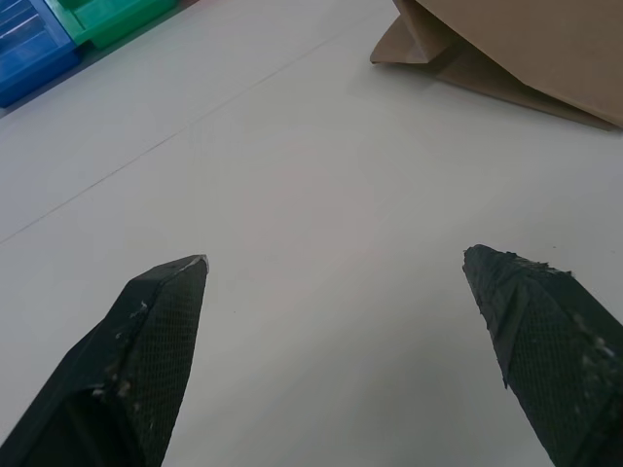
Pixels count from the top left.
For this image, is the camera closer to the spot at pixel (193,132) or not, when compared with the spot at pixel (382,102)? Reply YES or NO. NO
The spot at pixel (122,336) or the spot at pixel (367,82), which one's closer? The spot at pixel (122,336) is closer.
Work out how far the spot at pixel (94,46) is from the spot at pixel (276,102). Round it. About 27 centimetres apart.
